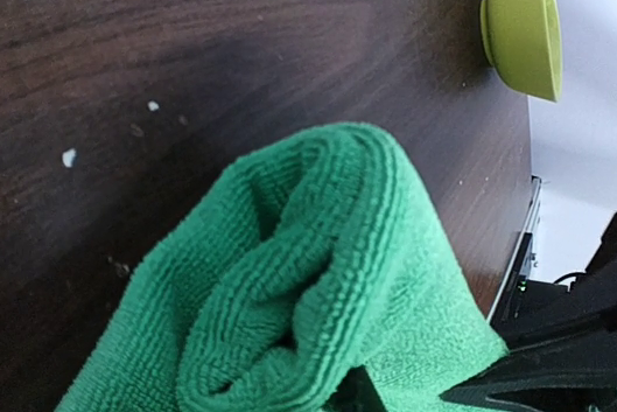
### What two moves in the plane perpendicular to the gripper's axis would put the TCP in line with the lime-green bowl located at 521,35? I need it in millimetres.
Move the gripper 129 mm to the right and 79 mm up.

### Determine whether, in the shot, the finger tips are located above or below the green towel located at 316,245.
In the shot, the finger tips are below the green towel located at 316,245.

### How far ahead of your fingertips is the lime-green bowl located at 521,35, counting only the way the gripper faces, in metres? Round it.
About 0.18 m, forward only.

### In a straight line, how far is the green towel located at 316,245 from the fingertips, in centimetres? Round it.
Distance is 5 cm.

